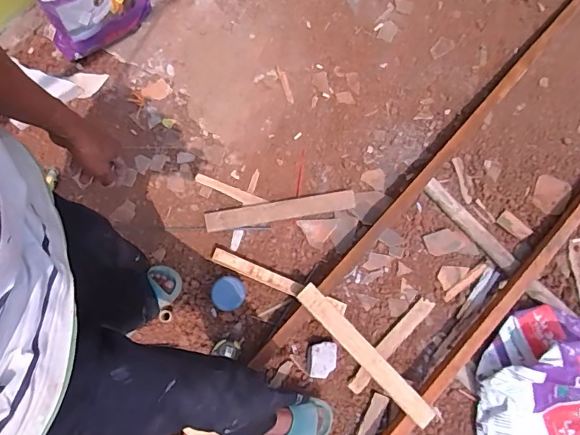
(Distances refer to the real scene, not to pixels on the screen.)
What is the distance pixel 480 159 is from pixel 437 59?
0.372 metres

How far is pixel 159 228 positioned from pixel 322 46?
83.3 cm

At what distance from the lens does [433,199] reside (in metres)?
1.475

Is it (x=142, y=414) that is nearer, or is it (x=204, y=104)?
(x=142, y=414)

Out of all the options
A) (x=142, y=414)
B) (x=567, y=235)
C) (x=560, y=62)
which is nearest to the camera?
(x=142, y=414)

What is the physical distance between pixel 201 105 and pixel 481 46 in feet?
3.206

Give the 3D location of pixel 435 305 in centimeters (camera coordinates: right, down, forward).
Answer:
(44.3, 27.0, 142.9)

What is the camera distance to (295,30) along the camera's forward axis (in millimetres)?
1595

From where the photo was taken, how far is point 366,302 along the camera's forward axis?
4.635 feet

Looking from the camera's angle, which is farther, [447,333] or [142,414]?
[447,333]

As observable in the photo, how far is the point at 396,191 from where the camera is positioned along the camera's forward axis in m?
1.470

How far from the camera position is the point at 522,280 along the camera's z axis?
1410 millimetres

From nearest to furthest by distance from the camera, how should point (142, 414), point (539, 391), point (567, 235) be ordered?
point (142, 414) → point (539, 391) → point (567, 235)

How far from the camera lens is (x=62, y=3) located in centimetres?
123.3

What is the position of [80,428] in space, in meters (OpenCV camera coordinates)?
(-0.231, 0.232, 0.482)

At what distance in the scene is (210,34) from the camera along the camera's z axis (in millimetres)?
1561

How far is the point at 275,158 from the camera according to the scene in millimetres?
1475

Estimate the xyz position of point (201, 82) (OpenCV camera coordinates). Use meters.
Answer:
(-0.299, -0.458, 1.511)

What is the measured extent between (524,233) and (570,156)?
31.1cm

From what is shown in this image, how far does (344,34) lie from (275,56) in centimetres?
24.9

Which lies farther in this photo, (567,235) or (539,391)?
(567,235)

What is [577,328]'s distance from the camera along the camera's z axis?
1350mm

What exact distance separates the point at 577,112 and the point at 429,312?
83.8 centimetres
